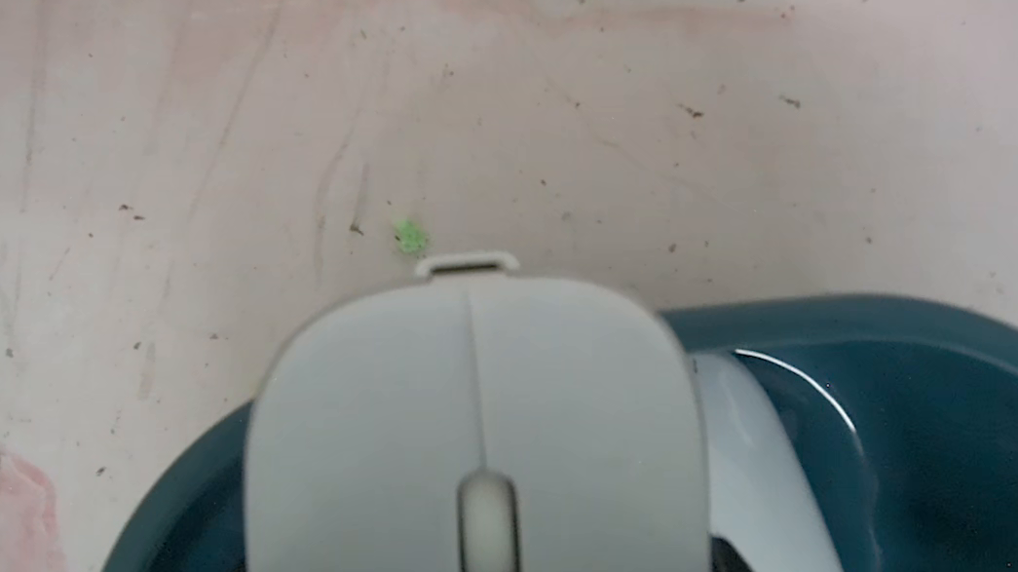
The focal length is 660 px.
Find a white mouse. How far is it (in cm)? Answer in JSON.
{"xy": [475, 446], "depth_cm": 7.4}
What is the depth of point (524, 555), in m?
0.07
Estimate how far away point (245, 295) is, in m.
0.16
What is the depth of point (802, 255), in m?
0.16
